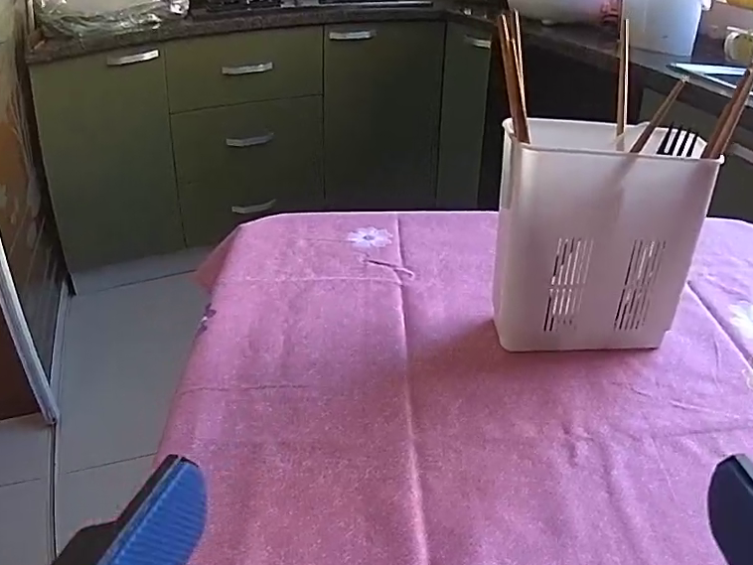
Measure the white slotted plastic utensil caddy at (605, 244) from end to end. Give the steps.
True span: about 16.4 cm
Edge pixels: (599, 349), (612, 125)
Span in pixels = sqrt((612 - 599)^2 + (349 - 125)^2) = 224 px
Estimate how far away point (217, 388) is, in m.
0.387
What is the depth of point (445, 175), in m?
2.044
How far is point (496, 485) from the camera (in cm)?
33.8
